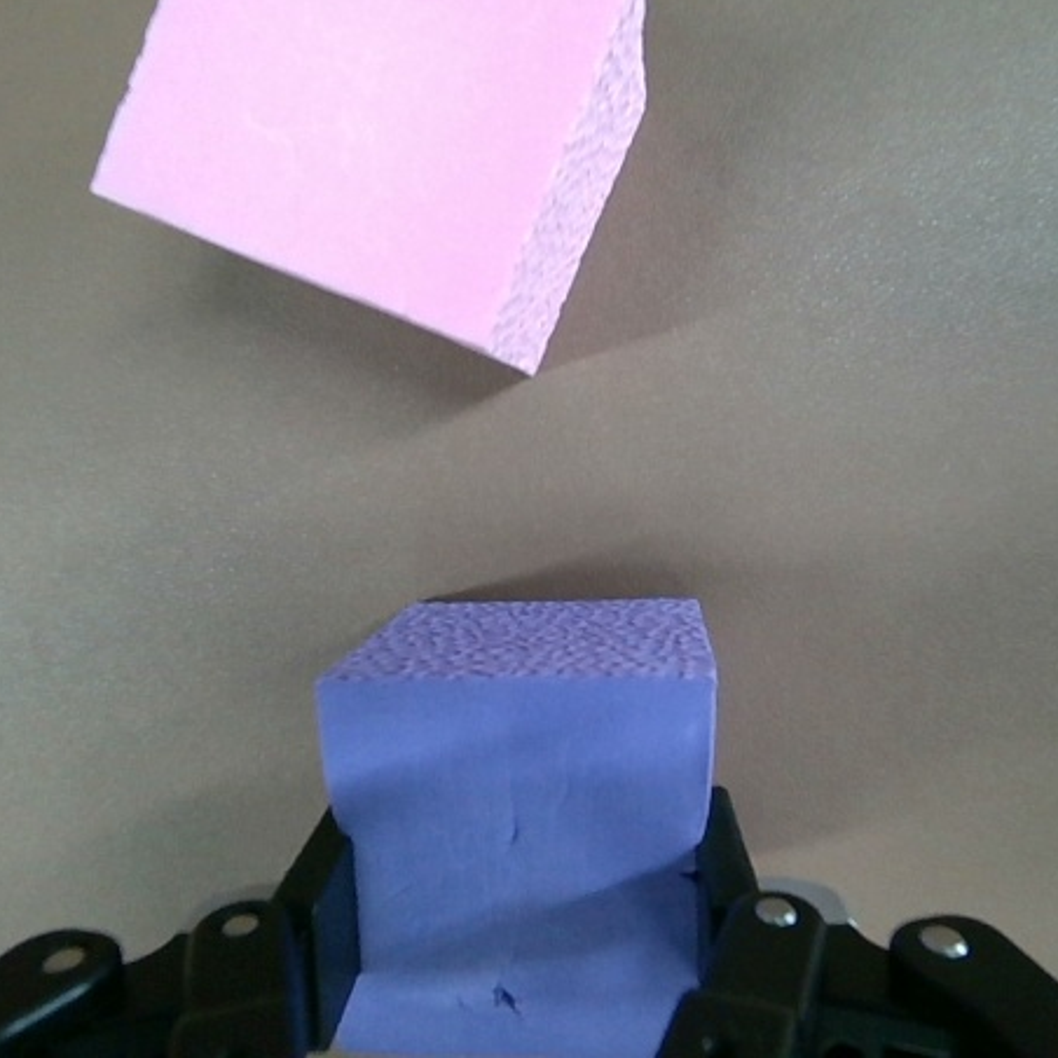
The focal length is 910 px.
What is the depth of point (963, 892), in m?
0.19
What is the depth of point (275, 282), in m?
0.19
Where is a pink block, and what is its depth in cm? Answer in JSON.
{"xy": [394, 120], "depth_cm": 12.6}
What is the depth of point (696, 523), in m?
0.19
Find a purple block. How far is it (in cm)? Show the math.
Pixel: (520, 759)
Edge pixels: (347, 828), (701, 828)
Apparent span = 701 − 347 = 354 px
Physical span ≈ 5.4 cm
Distance = focal length × physical span ÷ apparent span = 910 × 5.4 ÷ 354 = 13.9 cm
